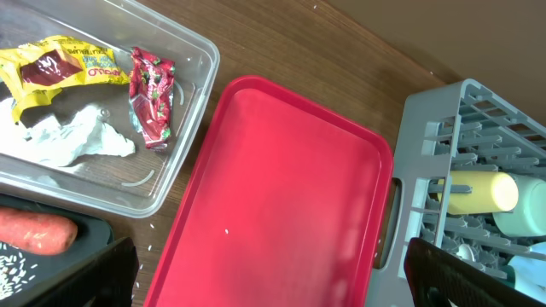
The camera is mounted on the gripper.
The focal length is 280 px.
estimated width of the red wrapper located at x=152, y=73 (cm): 4.7
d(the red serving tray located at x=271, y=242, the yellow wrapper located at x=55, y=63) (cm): 31.8
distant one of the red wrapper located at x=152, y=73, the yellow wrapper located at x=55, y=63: red wrapper
